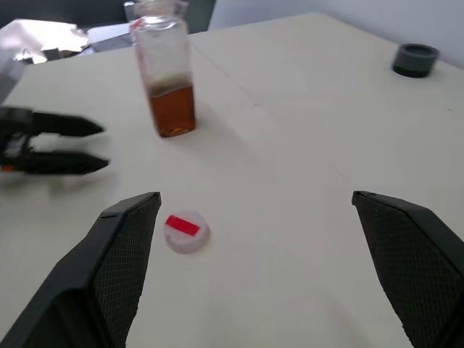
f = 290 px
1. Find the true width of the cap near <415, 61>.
Roughly 6.4 centimeters.
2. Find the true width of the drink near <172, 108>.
Roughly 5.4 centimeters.
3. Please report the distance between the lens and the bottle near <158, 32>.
About 30.3 centimeters.
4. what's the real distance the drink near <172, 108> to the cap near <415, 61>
That's roughly 42.1 centimeters.
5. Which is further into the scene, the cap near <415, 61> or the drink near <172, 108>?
the cap
